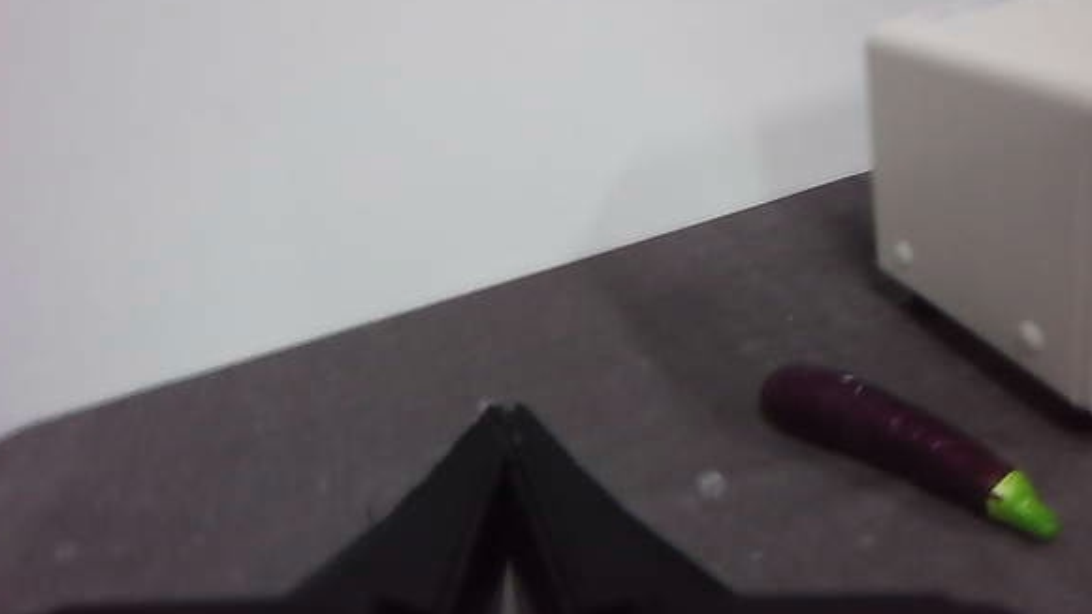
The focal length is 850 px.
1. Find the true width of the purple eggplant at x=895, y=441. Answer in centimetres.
It measures about 3.8 centimetres.
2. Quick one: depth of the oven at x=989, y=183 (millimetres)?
About 462 millimetres from the camera.
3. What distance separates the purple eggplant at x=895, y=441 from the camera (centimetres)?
Depth: 45.3 centimetres.
